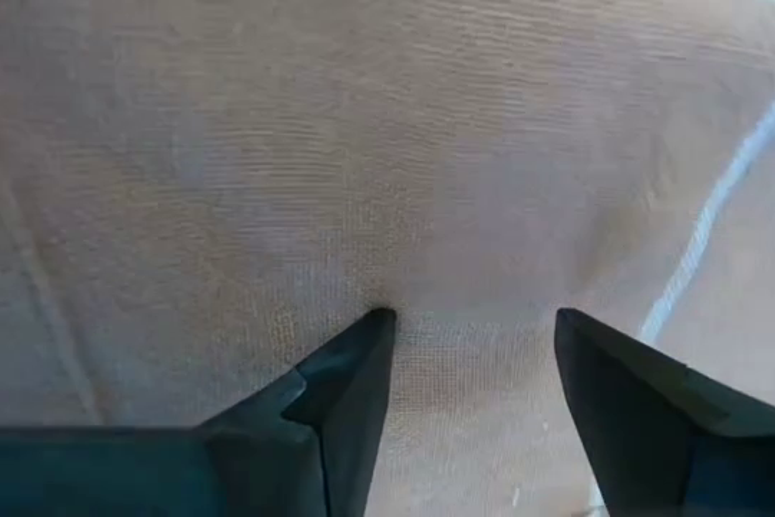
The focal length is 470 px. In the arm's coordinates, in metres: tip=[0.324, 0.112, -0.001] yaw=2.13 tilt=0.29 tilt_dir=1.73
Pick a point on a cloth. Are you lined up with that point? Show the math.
Cloth: pixel (269, 165)
Going straight down, the gripper lands at: (462, 312)
Gap right in the image: about -0.041 m
Gap up in the image: about 0.042 m
Image right, in the arm's axes = (cos(yaw), sin(yaw)) = (cos(2.13), sin(2.13)) = (-0.531, 0.848)
Image up, in the arm's axes = (-sin(yaw), cos(yaw)) = (-0.848, -0.531)
Move = gap right * image right + gap up * image up = -0.041 * (-0.531, 0.848) + 0.042 * (-0.848, -0.531) = (-0.014, -0.057) m
New position = tip + move = (0.324, 0.112) + (-0.014, -0.057) = (0.310, 0.055) m
Length of the move = sqrt((-0.014)^2 + (-0.057)^2) = 0.059 m
Lined up (within 0.02 m)? 0.059 >= 0.02, so no
